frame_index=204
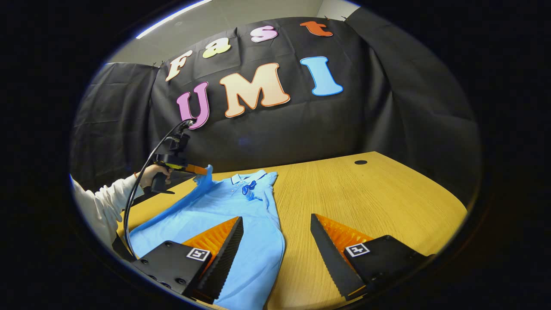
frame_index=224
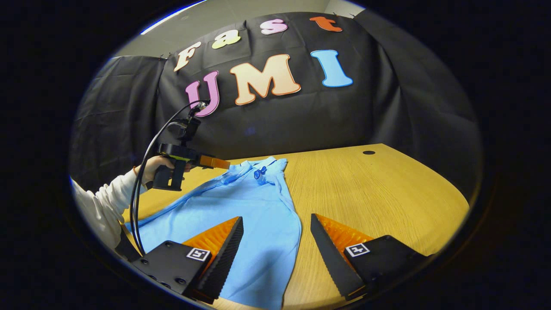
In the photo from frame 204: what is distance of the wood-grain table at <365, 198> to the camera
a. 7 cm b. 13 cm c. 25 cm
c.
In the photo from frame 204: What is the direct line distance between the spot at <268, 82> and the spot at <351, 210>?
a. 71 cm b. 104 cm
a.
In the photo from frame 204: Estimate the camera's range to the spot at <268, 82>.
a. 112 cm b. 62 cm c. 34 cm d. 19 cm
b.
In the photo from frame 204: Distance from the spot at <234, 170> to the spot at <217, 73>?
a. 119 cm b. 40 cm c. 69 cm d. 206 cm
c.
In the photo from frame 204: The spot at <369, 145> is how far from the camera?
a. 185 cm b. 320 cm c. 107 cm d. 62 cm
d.
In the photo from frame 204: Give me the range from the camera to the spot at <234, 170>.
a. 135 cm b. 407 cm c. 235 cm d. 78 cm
d.
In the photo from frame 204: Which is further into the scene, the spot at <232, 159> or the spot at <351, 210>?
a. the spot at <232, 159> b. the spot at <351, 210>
a.
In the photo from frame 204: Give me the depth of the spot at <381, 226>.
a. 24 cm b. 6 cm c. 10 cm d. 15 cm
d.
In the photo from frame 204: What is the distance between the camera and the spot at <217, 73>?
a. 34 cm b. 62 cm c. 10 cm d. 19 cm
b.
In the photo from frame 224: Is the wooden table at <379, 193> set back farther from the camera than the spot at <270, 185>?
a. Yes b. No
b.
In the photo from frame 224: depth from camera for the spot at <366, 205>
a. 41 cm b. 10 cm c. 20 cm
c.
